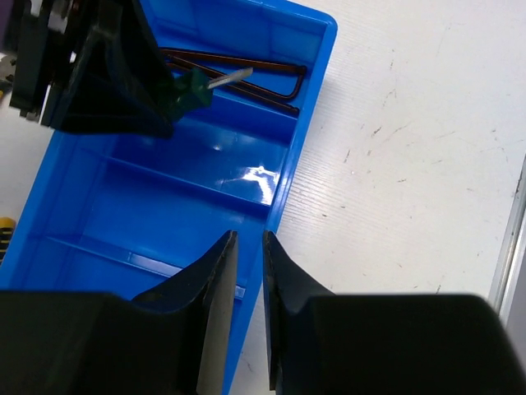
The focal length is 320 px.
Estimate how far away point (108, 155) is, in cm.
32.8
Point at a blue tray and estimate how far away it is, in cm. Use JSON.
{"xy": [123, 210], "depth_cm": 33.1}
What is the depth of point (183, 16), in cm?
32.1
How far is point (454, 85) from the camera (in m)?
0.357
